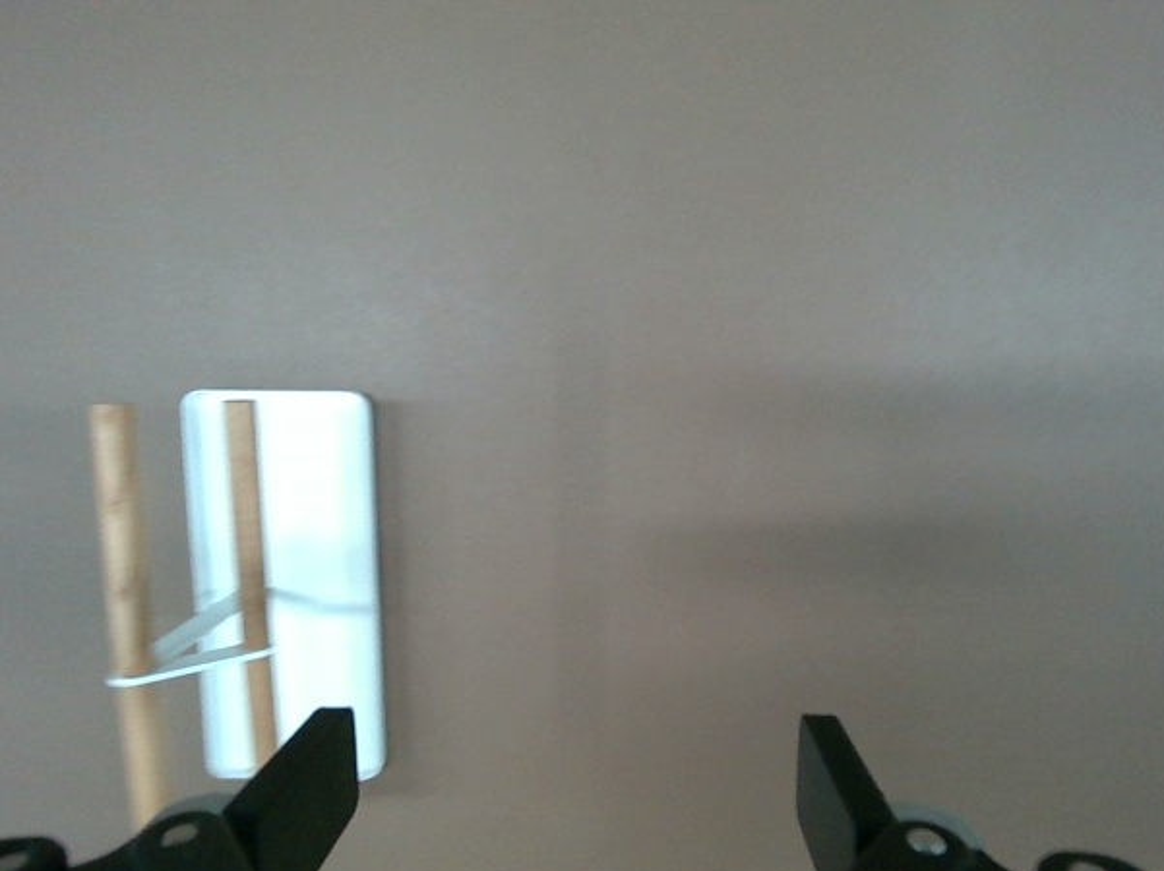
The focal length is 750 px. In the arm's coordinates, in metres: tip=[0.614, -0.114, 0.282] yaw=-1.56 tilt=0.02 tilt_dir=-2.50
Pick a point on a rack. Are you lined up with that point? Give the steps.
Rack: pixel (308, 562)
Where the gripper would land: (602, 526)
Gap right in the image ~ -0.176 m
Gap up in the image ~ -0.018 m
Image right, in the arm's axes = (cos(yaw), sin(yaw)) = (cos(-1.56), sin(-1.56)) = (0.011, -1.000)
Image up, in the arm's axes = (-sin(yaw), cos(yaw)) = (1.000, 0.011)
Move = gap right * image right + gap up * image up = -0.176 * (0.011, -1.000) + (-0.018) * (1.000, 0.011) = (-0.020, 0.176) m
Target = tip + move = (0.614, -0.114) + (-0.020, 0.176) = (0.594, 0.062) m
Length of the move = sqrt((-0.020)**2 + 0.176**2) = 0.177 m
Lined up (within 0.02 m)? 0.177 >= 0.02, so no
